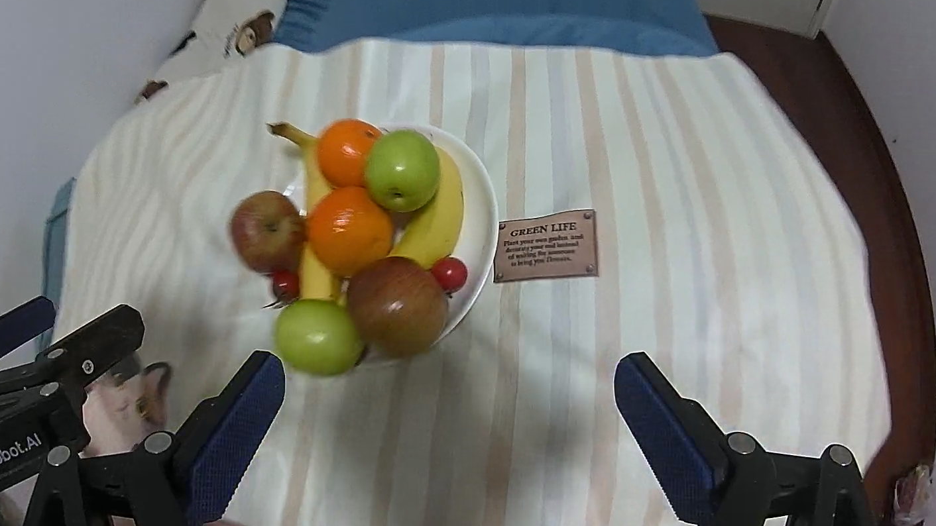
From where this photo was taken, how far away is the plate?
approximately 11.5 inches
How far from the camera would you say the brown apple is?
approximately 8.9 inches
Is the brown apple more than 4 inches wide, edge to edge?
no
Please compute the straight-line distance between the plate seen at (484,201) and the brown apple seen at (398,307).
approximately 4.2 inches
